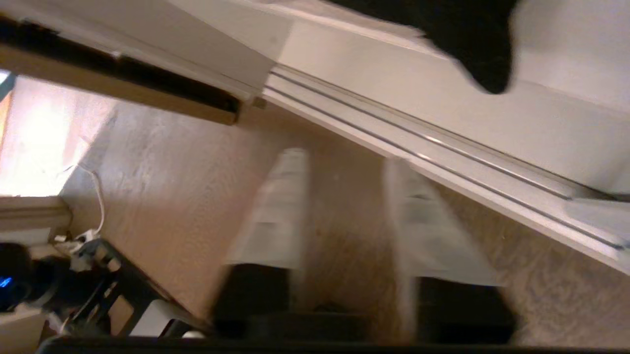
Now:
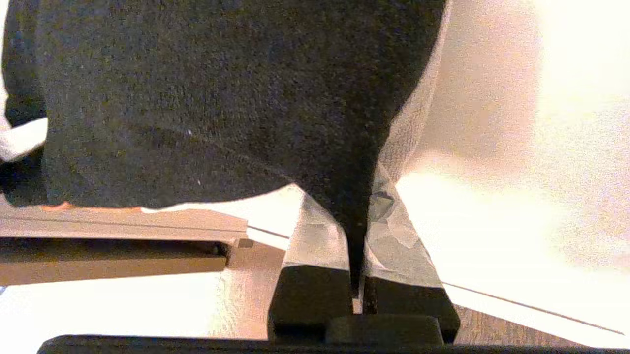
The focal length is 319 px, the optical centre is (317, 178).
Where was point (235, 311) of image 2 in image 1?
[237, 164]
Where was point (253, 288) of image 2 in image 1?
[258, 147]
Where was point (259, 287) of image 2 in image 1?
[265, 146]
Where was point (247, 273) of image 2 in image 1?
[254, 132]
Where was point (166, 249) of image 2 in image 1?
[182, 89]
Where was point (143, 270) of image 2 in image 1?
[160, 103]
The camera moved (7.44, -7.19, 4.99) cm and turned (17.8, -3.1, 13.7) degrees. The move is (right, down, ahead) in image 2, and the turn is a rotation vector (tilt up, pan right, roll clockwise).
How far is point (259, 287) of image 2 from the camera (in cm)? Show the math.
In image 1: (265, 146)
Lens distortion: small
Without the rotation = (265, 146) rotated by (-17.8, 3.1, -13.7) degrees = (287, 257)
Shift in y = 257 - 287 = -30 px
Pixels from centre = 257 - 178 = 79 px
Depth = (focal length × move down - pixels from centre × move ahead) / shift = (319 × (-7.19) - 79 × 4.99) / (-30) = (-2293.61 - 394.21) / (-30) = -2687.82 / (-30) = 89.6 cm
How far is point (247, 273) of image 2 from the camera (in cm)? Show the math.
In image 1: (254, 132)
Lens distortion: small
Without the rotation = (254, 132) rotated by (-17.8, 3.1, -13.7) degrees = (274, 245)
Shift in y = 245 - 273 = -28 px
Pixels from centre = 245 - 178 = 67 px
Depth = (focal length × move down - pixels from centre × move ahead) / shift = (319 × (-7.19) - 67 × 4.99) / (-28) = (-2293.61 - 334.33) / (-28) = -2627.94 / (-28) = 93.9 cm
